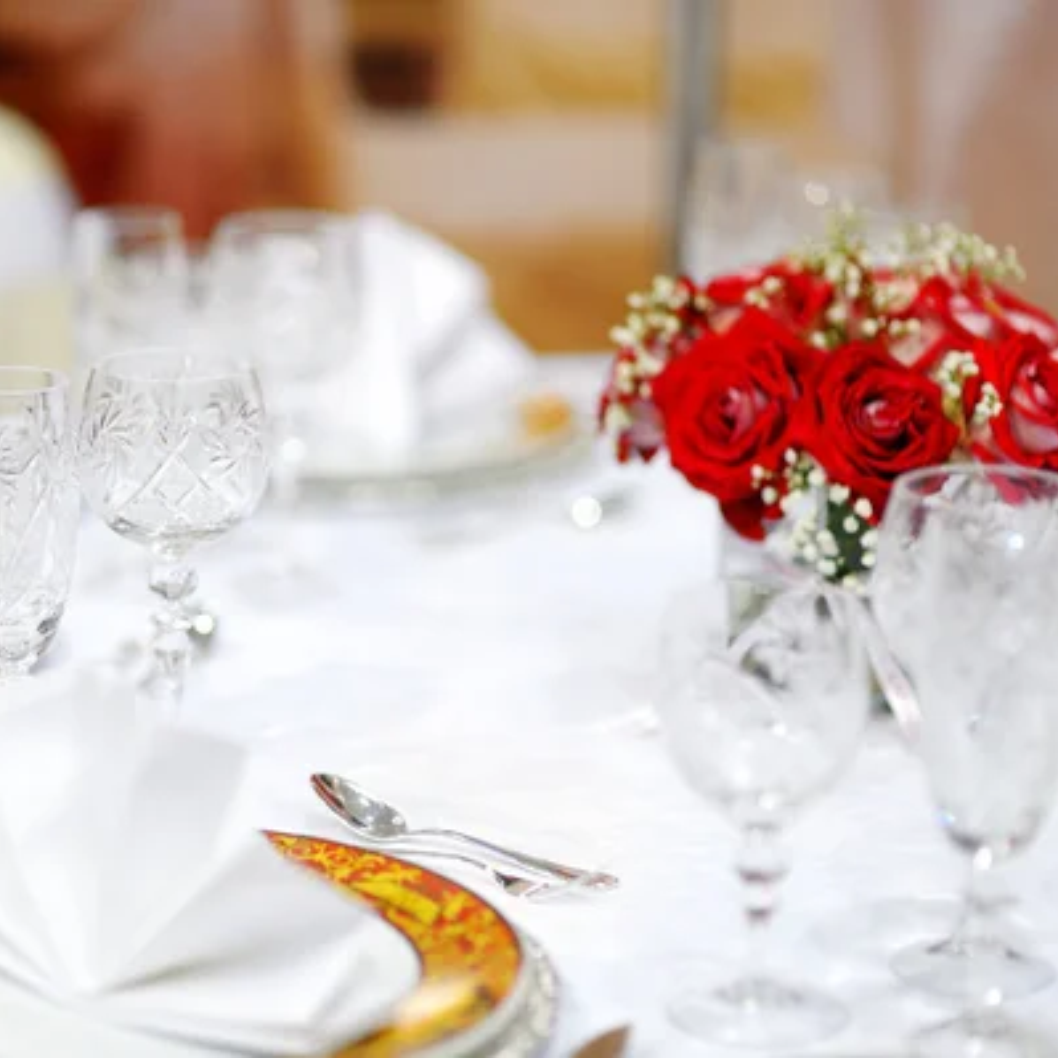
Euclidean distance the silver spoon at x=399, y=831 to the crystal wine glass at x=987, y=682 ... 30 centimetres.
3D dist point x=531, y=794 to point x=505, y=462 ... 58 centimetres.
point x=1035, y=502–point x=844, y=356 distance ... 26 centimetres.
the crystal wine glass at x=987, y=682 distance from viewpoint ... 136 centimetres.
the silver spoon at x=399, y=831 depth value ... 155 centimetres.
closer: point x=505, y=462 or point x=844, y=356 ... Point x=844, y=356.
